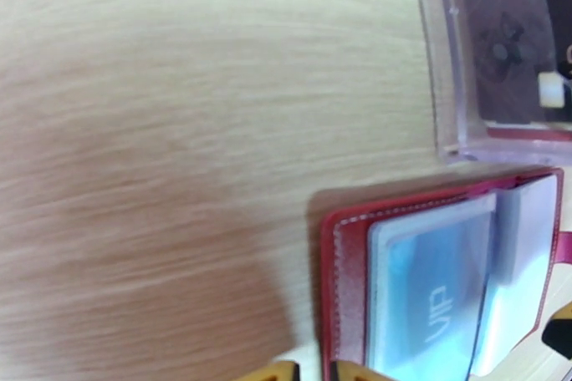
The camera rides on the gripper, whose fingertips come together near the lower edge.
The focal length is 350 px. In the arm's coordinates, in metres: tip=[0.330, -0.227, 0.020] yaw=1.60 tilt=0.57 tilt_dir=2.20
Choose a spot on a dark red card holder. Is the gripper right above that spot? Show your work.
Dark red card holder: pixel (345, 291)
Spot straight below the gripper: (300, 351)
Offset right in the image ≈ 0.013 m
Offset up in the image ≈ 0.021 m
Image right, in the arm's axes = (cos(yaw), sin(yaw)) = (cos(1.60), sin(1.60)) = (-0.029, 1.000)
Image up, in the arm's axes = (-sin(yaw), cos(yaw)) = (-1.000, -0.029)
Move = offset right × image right + offset up × image up = 0.013 × (-0.029, 1.000) + 0.021 × (-1.000, -0.029) = (-0.021, 0.012) m
Target = tip + move = (0.330, -0.227) + (-0.021, 0.012) = (0.309, -0.215) m
Length of the move = √((-0.021)² + 0.012²) = 0.024 m
Lined up (within 0.02 m)? 0.024 ≥ 0.02, so no
